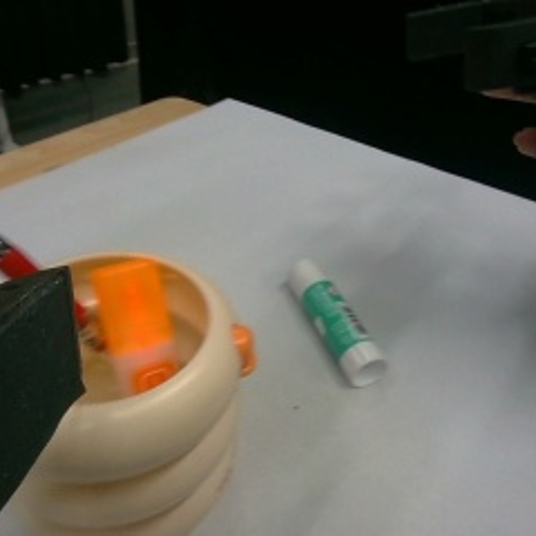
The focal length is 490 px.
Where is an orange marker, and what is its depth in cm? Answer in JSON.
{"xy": [132, 313], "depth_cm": 19.7}
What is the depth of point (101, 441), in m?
0.15
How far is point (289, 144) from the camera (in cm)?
55.1
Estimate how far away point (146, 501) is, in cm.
17.5
